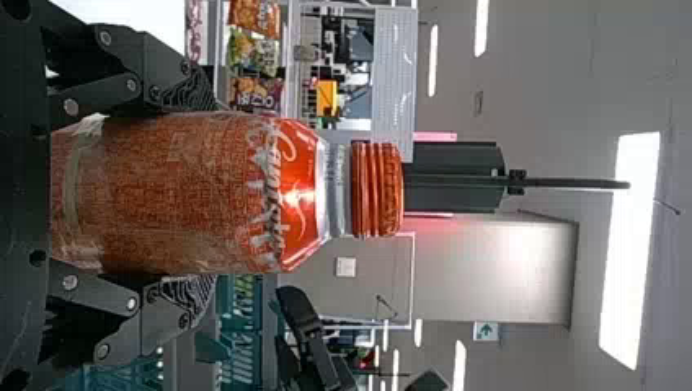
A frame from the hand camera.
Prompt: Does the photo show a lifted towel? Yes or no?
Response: No.

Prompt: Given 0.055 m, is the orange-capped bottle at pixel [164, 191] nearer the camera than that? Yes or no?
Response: No.

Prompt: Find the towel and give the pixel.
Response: This photo doesn't show any towel.

